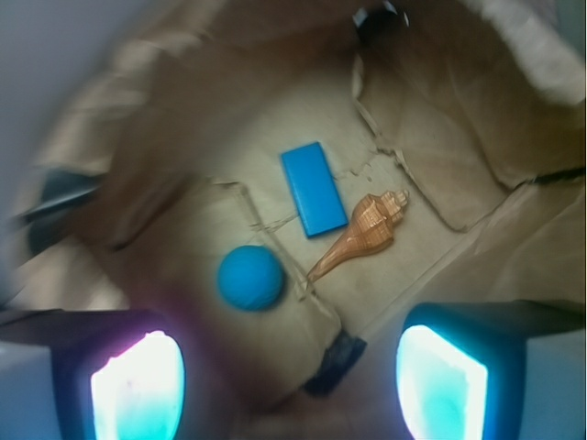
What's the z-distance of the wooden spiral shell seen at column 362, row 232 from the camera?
7.6 inches
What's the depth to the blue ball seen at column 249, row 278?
7.4 inches
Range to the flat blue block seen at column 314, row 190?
8.1 inches
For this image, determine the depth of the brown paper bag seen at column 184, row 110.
7.6 inches
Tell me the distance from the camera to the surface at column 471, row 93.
6.9 inches
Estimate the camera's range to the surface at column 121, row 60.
5.4 inches
